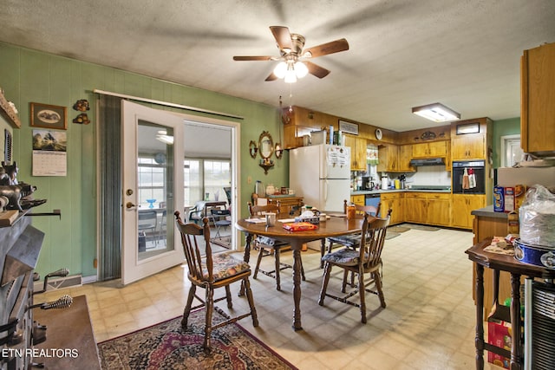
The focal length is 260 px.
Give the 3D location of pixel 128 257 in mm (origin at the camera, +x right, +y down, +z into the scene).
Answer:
(-1639, 803, 2887)

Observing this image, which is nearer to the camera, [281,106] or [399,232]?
[281,106]

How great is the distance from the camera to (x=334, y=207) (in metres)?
4.46

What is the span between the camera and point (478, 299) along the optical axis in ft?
4.98

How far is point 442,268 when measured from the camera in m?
3.41

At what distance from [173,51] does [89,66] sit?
106cm

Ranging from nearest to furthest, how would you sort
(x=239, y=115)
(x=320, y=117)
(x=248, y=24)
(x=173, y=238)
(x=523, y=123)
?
(x=523, y=123)
(x=248, y=24)
(x=173, y=238)
(x=239, y=115)
(x=320, y=117)

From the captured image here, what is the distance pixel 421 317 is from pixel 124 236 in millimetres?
3005

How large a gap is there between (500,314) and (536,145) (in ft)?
3.48

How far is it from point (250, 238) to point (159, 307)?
1014 mm

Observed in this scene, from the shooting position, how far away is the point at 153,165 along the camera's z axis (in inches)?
133

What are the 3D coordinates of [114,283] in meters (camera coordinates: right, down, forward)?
(-1.82, 1.10, 2.93)

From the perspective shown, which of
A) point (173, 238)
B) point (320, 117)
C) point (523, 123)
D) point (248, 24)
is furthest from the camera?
point (320, 117)

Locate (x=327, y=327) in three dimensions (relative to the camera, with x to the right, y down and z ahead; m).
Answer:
(0.39, 1.13, 2.07)

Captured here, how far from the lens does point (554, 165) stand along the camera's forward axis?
1970mm

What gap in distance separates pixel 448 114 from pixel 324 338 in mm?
4867

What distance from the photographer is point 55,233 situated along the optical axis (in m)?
2.77

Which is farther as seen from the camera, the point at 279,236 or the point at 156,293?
the point at 156,293

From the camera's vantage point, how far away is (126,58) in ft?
9.21

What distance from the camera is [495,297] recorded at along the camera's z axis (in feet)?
5.09

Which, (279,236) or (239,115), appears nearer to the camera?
(279,236)

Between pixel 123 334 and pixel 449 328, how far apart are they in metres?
2.50

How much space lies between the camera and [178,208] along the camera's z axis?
3490 millimetres
